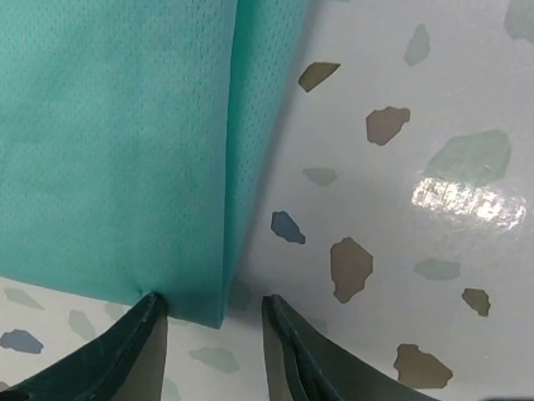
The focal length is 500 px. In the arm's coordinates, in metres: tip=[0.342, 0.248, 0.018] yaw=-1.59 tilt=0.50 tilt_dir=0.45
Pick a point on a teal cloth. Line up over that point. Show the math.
Teal cloth: at (43, 110)
Spot straight below the gripper: (215, 300)
Gap right in the image ≈ -0.046 m
Gap up in the image ≈ 0.056 m
Image right, in the arm's axes = (cos(yaw), sin(yaw)) = (cos(-1.59), sin(-1.59)) = (-0.019, -1.000)
Image up, in the arm's axes = (-sin(yaw), cos(yaw)) = (1.000, -0.019)
Move = gap right × image right + gap up × image up = -0.046 × (-0.019, -1.000) + 0.056 × (1.000, -0.019) = (0.057, 0.045) m
Target = tip + move = (0.342, 0.248) + (0.057, 0.045) = (0.399, 0.293) m
Distance to move = √(0.057² + 0.045²) = 0.073 m
Lined up before the move (within 0.02 m)? 0.073 ≥ 0.02, so no
